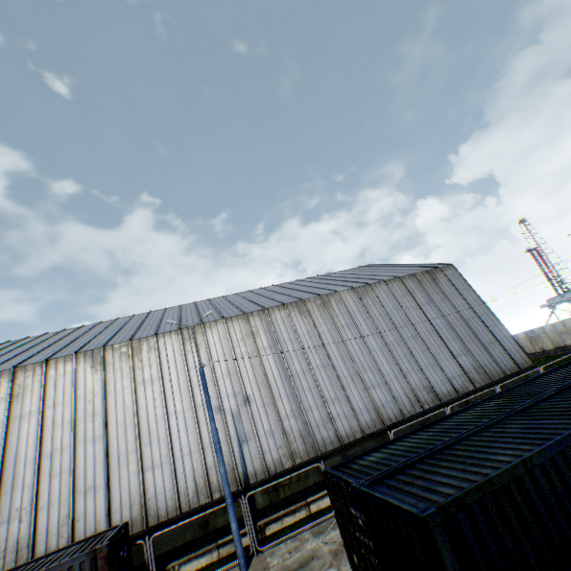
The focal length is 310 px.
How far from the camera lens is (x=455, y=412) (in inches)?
425

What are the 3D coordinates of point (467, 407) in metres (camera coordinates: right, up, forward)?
(6.62, -4.46, 10.96)

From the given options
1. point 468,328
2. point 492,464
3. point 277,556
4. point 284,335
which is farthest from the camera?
point 468,328

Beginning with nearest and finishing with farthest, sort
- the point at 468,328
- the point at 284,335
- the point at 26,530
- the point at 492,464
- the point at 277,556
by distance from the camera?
the point at 492,464
the point at 277,556
the point at 26,530
the point at 284,335
the point at 468,328

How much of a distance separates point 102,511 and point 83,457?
107 inches

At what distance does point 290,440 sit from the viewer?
16.9 m

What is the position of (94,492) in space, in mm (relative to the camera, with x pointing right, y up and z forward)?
(-8885, -9711, 14572)

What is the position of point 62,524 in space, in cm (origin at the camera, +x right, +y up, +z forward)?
(-978, -1056, 1380)

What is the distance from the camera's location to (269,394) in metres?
18.2

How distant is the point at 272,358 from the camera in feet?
64.1

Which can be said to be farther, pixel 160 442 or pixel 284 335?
pixel 284 335

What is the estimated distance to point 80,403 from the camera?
54.9ft

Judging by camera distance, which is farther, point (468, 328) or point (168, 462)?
point (468, 328)

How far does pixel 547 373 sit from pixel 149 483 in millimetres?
18456

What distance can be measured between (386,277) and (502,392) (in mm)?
15062

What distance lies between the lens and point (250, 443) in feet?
54.2

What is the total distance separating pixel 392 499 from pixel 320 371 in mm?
13901

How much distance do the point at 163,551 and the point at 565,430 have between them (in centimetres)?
1615

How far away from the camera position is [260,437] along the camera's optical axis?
1679 cm

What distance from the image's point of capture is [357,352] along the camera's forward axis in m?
20.5

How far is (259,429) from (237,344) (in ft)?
17.2

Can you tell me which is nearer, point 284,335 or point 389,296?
point 284,335

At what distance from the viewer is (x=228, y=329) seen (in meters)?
20.4
